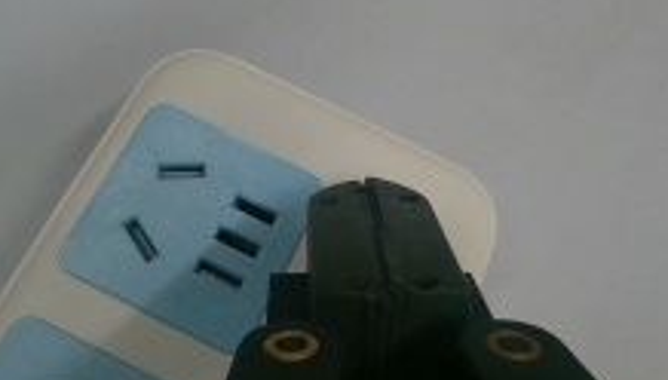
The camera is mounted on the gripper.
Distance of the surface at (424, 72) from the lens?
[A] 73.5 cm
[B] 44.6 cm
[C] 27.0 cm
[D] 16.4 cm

[D]

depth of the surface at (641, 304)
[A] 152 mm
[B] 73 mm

[A]

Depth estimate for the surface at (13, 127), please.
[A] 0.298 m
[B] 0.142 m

[B]

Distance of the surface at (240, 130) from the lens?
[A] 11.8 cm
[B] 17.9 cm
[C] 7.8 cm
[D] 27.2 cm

[A]

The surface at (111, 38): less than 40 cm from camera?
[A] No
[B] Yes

[B]

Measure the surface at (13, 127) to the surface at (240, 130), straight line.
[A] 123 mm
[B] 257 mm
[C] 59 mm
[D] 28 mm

[C]

